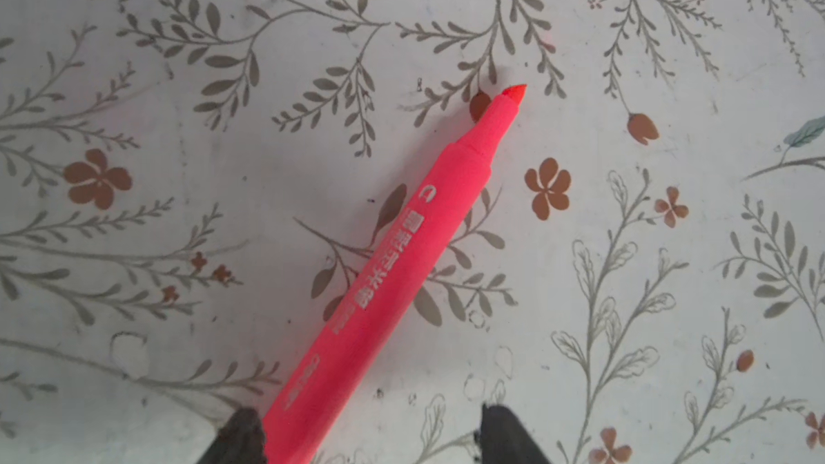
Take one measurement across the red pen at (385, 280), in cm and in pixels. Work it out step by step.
Actual size ≈ 1.5 cm
Edge pixels: (364, 267), (413, 298)
Size in pixels = √((413 - 364)² + (298 - 267)²) = 58 px
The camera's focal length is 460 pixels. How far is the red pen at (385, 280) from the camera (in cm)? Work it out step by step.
Depth = focal length · actual size / size in pixels = 460 · 1.5 / 58 = 11.9 cm
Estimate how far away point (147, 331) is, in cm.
12.0
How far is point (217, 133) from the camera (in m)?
0.126
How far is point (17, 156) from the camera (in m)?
0.116
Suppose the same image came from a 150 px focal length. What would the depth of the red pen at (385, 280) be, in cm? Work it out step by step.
Depth = focal length · actual size / size in pixels = 150 · 1.5 / 58 = 3.9 cm
